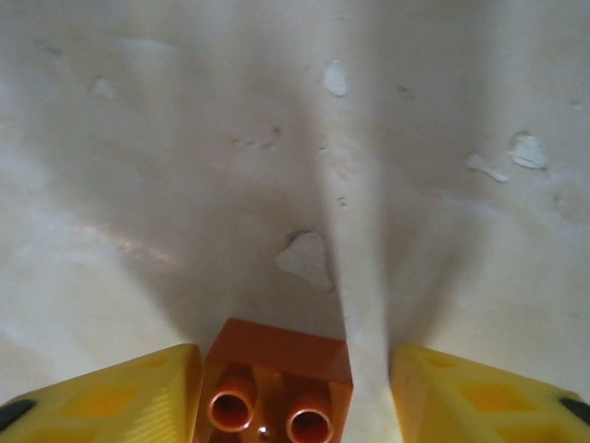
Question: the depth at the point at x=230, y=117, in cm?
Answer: 8.6 cm

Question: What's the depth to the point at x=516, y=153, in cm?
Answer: 8.3 cm

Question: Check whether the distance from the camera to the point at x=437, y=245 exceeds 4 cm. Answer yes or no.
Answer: yes

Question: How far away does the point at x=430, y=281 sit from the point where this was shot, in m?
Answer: 0.089 m

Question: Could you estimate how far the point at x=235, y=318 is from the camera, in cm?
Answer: 9.4 cm

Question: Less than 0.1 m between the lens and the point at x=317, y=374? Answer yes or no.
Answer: yes

